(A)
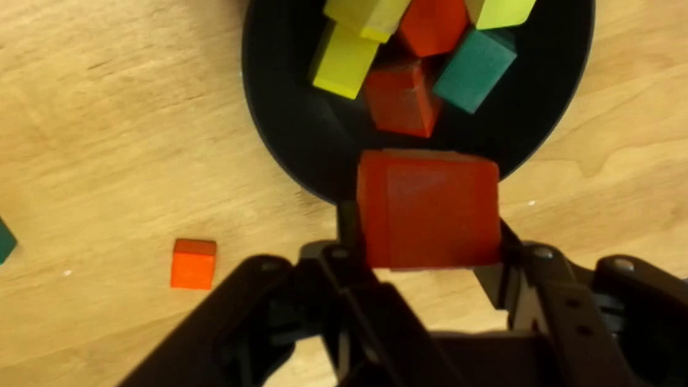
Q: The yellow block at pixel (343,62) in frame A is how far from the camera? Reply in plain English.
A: About 25.2 centimetres from the camera.
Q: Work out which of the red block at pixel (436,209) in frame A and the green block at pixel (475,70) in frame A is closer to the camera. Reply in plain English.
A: The red block, I think.
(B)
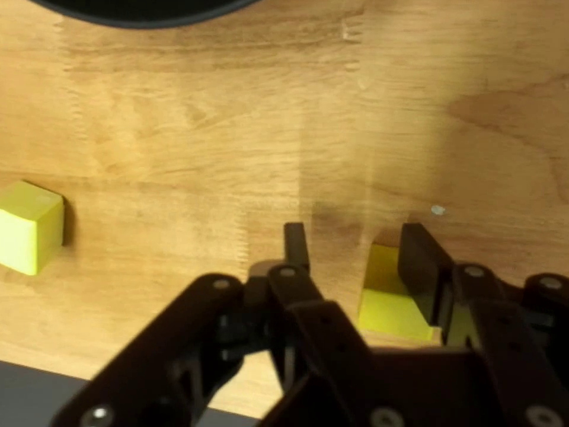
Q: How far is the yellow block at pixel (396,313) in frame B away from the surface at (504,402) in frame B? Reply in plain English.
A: Just about 10.1 centimetres.
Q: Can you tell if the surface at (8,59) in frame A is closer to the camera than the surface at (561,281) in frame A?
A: no
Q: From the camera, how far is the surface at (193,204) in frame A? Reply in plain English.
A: Depth: 31.1 centimetres.
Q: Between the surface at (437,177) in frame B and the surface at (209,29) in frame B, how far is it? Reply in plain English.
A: Looks like 10.9 centimetres.
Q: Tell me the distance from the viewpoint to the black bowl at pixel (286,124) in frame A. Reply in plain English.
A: I'd say 24.9 centimetres.
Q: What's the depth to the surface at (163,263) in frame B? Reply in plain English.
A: Approximately 23.1 centimetres.
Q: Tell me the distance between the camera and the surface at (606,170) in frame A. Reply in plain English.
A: Close to 35.3 centimetres.
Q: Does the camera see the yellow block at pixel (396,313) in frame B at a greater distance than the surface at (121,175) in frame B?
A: no
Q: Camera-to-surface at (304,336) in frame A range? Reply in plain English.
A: Roughly 12.0 centimetres from the viewpoint.
